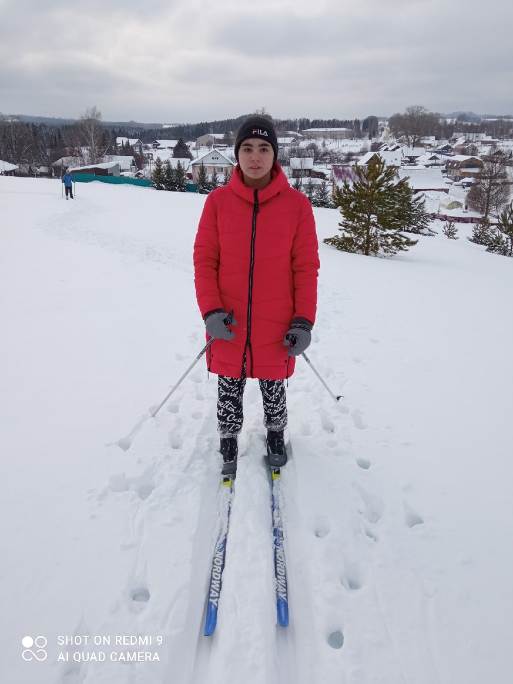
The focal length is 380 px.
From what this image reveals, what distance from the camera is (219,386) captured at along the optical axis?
7.73 feet

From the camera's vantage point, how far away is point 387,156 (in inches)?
2350

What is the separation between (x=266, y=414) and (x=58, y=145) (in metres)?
82.3

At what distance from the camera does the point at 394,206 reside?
1302 centimetres

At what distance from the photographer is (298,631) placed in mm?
1634

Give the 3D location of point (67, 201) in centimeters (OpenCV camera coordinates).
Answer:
(-828, -617, 1655)

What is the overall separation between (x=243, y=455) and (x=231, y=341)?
87cm

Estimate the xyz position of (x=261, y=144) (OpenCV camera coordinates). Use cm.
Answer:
(3, -102, 195)

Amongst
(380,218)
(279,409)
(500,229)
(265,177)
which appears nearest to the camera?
(265,177)

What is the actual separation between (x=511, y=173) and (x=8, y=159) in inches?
2725

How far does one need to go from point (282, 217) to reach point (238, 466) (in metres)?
1.56

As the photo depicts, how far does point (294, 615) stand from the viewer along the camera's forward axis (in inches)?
66.2

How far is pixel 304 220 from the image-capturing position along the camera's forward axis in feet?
6.86

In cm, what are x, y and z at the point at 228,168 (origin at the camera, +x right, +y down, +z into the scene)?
(-382, -2412, 5241)

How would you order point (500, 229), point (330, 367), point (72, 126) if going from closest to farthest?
1. point (330, 367)
2. point (500, 229)
3. point (72, 126)

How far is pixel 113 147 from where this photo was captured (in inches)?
2771

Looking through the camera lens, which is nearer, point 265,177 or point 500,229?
point 265,177

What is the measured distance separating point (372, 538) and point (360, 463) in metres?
0.60

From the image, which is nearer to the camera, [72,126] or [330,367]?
[330,367]

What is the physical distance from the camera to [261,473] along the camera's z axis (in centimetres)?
242

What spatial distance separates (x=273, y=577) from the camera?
180 cm

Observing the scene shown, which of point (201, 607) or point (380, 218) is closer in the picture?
point (201, 607)

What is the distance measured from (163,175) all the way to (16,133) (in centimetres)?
3824
